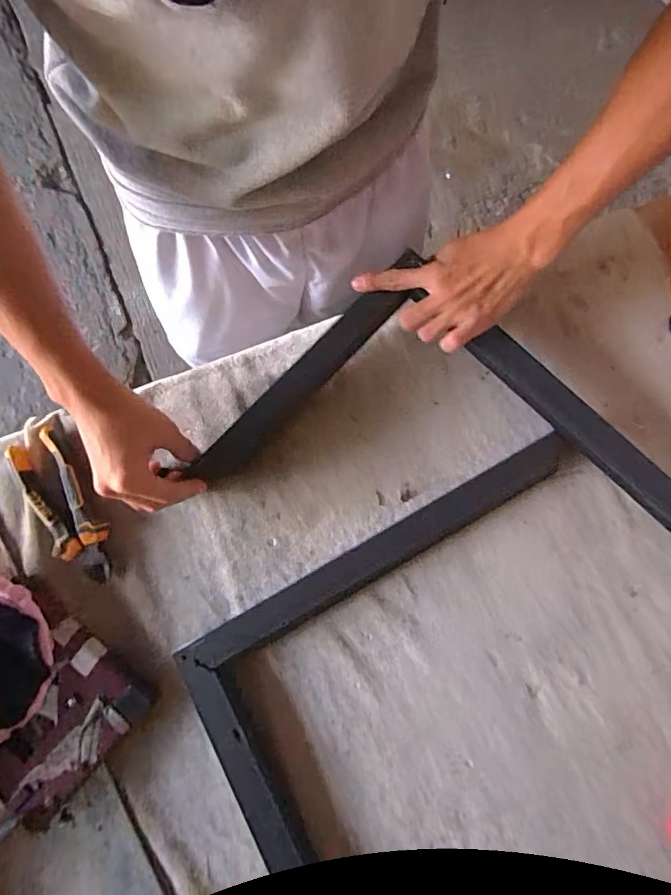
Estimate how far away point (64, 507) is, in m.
0.446
